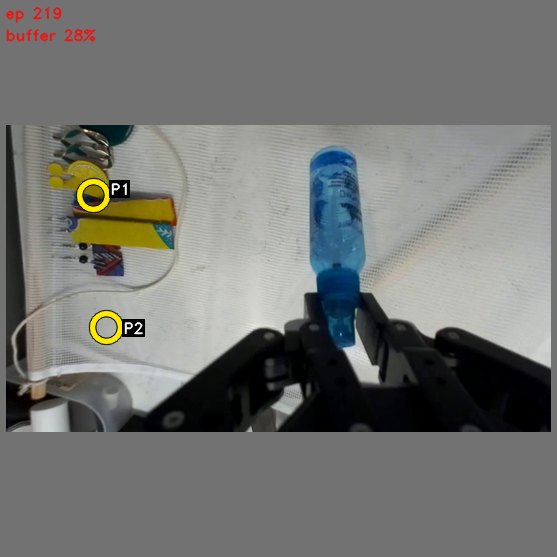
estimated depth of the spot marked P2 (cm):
33.1
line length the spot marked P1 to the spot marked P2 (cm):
13.6
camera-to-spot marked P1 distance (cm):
28.6
